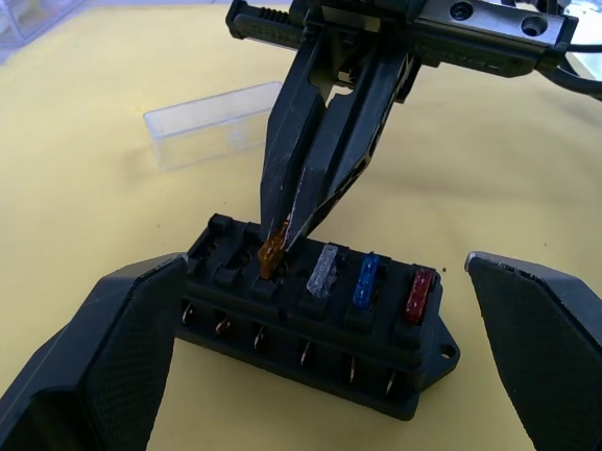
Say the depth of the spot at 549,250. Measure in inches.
7 inches

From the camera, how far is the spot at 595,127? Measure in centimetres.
27 centimetres

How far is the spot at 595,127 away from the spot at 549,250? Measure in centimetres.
13 centimetres

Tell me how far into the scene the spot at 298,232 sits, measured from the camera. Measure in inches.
6 inches

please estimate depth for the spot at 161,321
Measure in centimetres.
8 centimetres

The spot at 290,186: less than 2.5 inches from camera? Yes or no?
no

